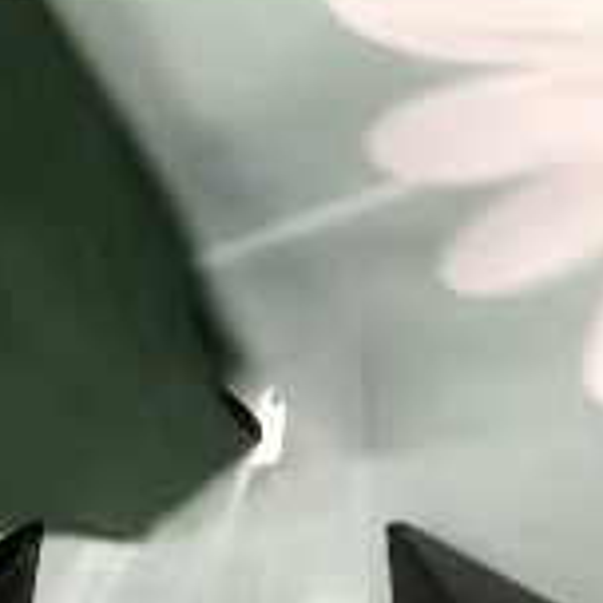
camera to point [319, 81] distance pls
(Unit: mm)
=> 142 mm
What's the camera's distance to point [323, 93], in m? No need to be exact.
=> 0.14 m
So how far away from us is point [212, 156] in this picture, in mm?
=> 155 mm
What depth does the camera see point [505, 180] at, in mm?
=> 143 mm
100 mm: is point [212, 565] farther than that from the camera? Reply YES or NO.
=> YES
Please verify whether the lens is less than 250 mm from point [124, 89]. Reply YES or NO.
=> YES
